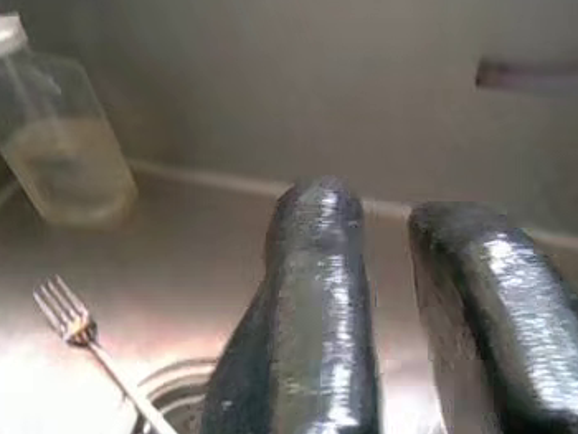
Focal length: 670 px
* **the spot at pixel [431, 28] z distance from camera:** 36.7cm
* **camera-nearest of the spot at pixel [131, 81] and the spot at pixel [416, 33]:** the spot at pixel [416, 33]
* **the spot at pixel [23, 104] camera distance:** 45.6cm
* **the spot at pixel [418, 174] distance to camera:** 43.5cm
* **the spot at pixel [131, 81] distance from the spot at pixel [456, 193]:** 25.5cm
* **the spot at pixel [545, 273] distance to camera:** 6.9cm
